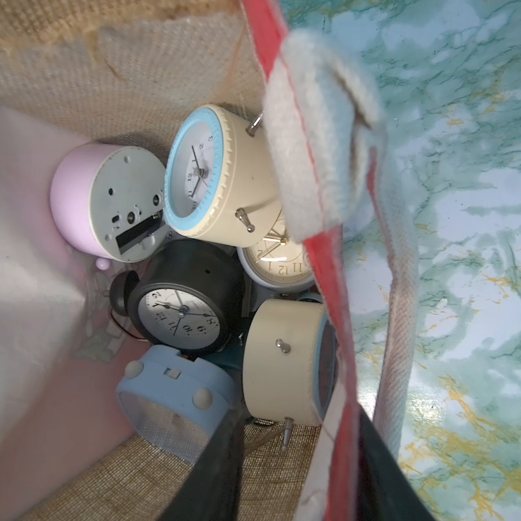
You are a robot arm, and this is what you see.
To reach the canvas bag at (67, 62) from the image centre, should the gripper move away from or towards the image's left edge?
Towards.
Is the canvas bag at (67, 62) more or less of a hazard to an arm working on the right side of the view than to one on the left?
Less.
